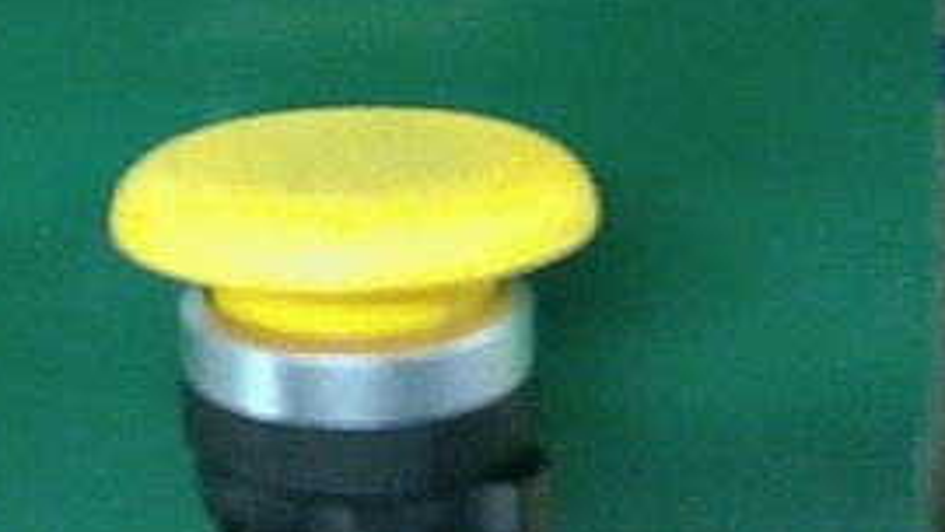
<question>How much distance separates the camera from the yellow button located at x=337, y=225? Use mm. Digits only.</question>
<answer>138</answer>
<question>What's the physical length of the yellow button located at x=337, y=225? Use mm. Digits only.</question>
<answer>44</answer>
